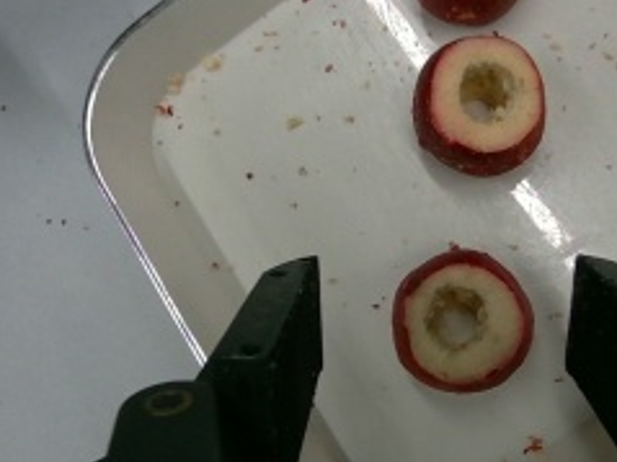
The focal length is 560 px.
Could you check which is nearer to the camera, the spot at pixel (37, 375) or the spot at pixel (256, 396)? The spot at pixel (256, 396)
depth from camera for the spot at pixel (58, 27)
No need to be exact. 186 millimeters
So how far is the spot at pixel (256, 396) from the small metal tray at (127, 207)? No need to be exact. 90 millimeters
From the camera, how far is the small metal tray at (127, 207)? No need to be exact. 148 millimeters
What's the distance from my viewpoint to the spot at pixel (114, 303)? No need to be exact. 164 millimeters
Along the viewing direction, how far away is the spot at pixel (238, 207)? No need to be exact. 154 millimeters
At what distance from the camera does the spot at pixel (602, 380) appear? No need to be exact. 82 millimeters
